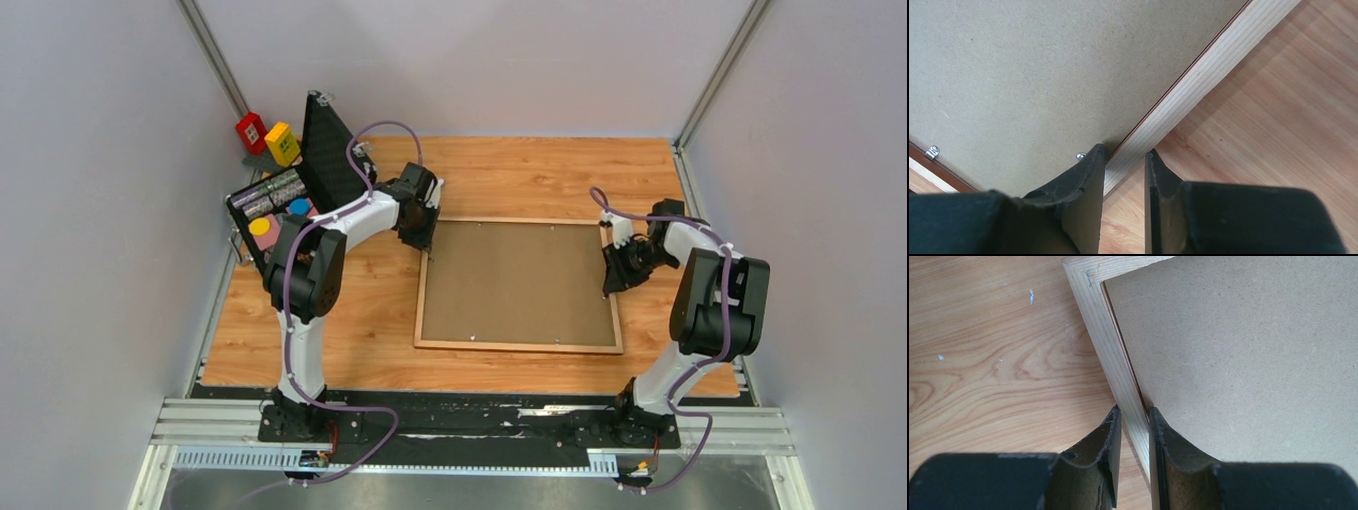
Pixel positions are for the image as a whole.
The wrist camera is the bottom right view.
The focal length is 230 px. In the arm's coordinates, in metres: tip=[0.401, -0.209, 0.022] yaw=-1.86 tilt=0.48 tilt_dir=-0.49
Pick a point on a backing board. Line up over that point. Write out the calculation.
Backing board: pixel (1237, 362)
Going straight down, the gripper lands at: (1134, 407)
Offset right in the picture ≈ 0.068 m
Offset up in the picture ≈ 0.031 m
Picture right, in the arm's axes = (cos(yaw), sin(yaw)) = (cos(-1.86), sin(-1.86)) = (-0.285, -0.958)
Picture up, in the arm's axes = (-sin(yaw), cos(yaw)) = (0.958, -0.285)
Move = offset right × picture right + offset up × picture up = 0.068 × (-0.285, -0.958) + 0.031 × (0.958, -0.285) = (0.010, -0.074) m
Goal = tip + move = (0.401, -0.209) + (0.010, -0.074) = (0.411, -0.283) m
Distance to move = √(0.010² + (-0.074)²) = 0.075 m
Already lined up (within 0.02 m)? 0.075 ≥ 0.02, so no
